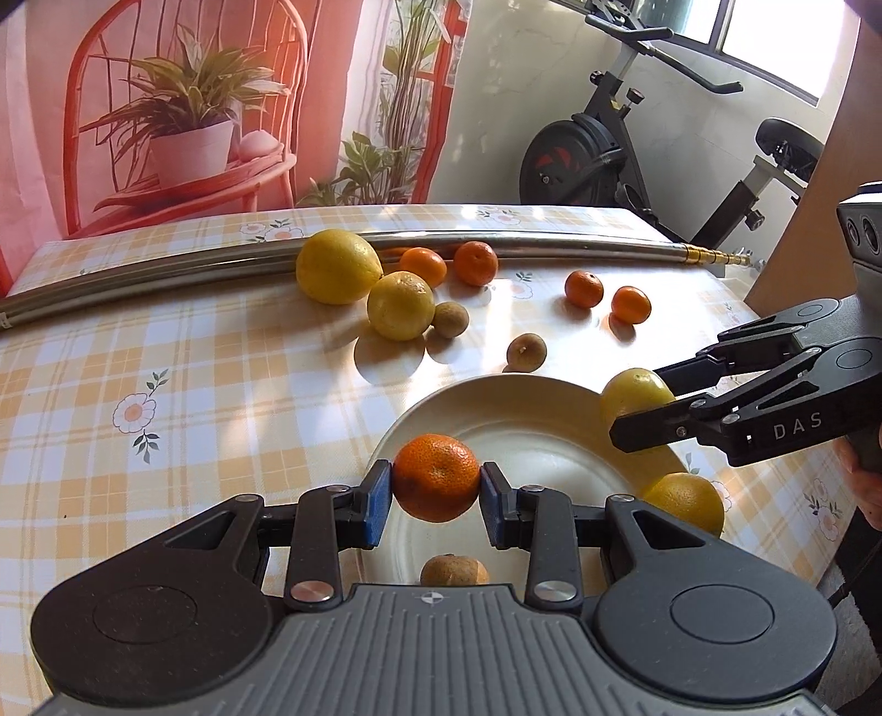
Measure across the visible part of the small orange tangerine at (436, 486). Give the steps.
Actual span ≈ 3.3 cm
Edge pixels: (436, 434), (436, 522)
Span in the image = 522 - 434 = 88 px
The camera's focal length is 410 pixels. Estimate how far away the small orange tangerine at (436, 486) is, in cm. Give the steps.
Distance from the camera = focal length · actual span / span in the image = 410 · 3.3 / 88 = 15.4 cm
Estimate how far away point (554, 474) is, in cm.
22.6
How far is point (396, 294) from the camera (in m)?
0.26
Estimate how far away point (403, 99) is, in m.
0.77
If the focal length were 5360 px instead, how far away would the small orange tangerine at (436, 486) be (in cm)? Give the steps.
Distance from the camera = focal length · actual span / span in the image = 5360 · 3.3 / 88 = 201.0 cm
